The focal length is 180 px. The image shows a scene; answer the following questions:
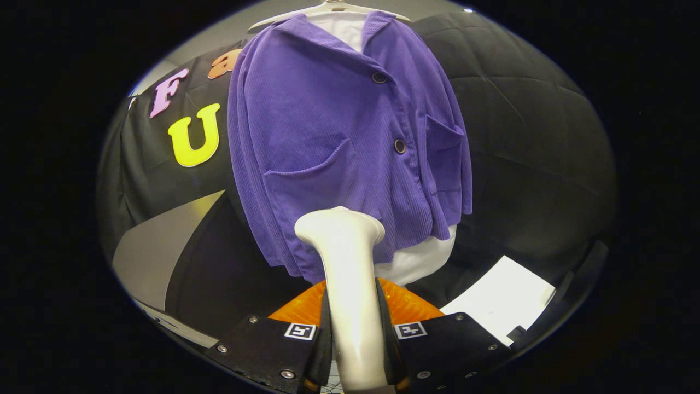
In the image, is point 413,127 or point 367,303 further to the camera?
point 413,127

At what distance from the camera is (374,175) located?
23.4cm

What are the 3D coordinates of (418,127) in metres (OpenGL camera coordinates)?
(0.092, 0.127, -0.225)

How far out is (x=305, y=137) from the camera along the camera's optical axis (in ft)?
0.673

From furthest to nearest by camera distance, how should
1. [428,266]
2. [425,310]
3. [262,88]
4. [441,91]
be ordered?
[428,266] → [441,91] → [262,88] → [425,310]

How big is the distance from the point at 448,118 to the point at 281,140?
26.8 centimetres

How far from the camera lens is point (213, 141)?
58.7 cm

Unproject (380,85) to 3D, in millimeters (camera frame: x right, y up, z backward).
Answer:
(37, 190, -196)

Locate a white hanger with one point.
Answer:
(328, 8)

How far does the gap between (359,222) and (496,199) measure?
2.242 feet

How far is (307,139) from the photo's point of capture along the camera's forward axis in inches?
8.12

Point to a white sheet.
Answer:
(503, 299)

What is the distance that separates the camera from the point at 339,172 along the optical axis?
228mm

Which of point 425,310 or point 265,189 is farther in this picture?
point 265,189

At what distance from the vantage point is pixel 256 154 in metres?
0.199

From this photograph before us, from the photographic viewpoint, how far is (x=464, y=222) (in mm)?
741

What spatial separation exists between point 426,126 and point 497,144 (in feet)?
1.657

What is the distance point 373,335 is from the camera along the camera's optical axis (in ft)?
0.244

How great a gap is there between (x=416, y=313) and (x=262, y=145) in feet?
0.810

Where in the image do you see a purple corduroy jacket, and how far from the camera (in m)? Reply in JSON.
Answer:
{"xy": [333, 142], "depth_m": 0.216}

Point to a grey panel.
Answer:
(158, 246)

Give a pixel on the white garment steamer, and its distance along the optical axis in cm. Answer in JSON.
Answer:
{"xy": [345, 262], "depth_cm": 12.6}
